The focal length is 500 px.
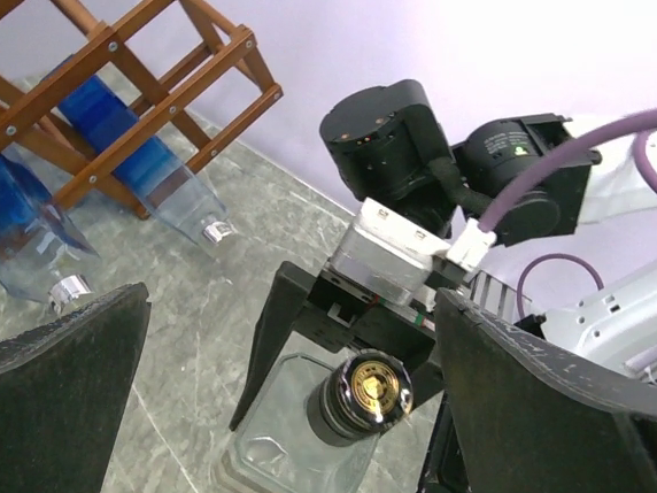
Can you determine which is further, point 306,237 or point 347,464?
point 306,237

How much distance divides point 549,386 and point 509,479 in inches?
1.03

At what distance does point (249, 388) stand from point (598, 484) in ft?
0.843

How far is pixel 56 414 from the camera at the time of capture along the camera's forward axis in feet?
0.311

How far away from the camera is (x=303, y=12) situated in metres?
0.699

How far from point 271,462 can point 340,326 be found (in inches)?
3.96

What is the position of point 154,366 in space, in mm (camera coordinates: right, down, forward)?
(-163, 112, 459)

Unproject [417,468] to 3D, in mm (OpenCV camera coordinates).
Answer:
(89, 222, 501)

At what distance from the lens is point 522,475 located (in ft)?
0.294

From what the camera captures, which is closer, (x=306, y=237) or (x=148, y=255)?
(x=148, y=255)

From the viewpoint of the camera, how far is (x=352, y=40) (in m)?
0.694

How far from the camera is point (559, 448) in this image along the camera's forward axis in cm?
7.6

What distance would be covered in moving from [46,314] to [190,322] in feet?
0.439

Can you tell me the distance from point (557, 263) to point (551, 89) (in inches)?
10.32

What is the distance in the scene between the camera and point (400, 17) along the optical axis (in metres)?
0.656

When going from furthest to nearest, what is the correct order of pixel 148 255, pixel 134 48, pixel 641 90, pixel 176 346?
pixel 134 48 → pixel 641 90 → pixel 148 255 → pixel 176 346

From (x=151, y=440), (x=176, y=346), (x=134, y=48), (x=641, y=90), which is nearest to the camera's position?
(x=151, y=440)

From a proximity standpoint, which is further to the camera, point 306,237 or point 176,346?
point 306,237

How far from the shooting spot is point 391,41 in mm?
675

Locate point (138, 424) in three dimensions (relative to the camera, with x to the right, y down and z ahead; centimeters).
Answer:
(-16.2, 15.1, 41.6)

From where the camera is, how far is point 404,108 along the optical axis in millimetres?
285

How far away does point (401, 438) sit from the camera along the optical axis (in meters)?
0.519

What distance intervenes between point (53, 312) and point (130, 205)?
15.4 centimetres
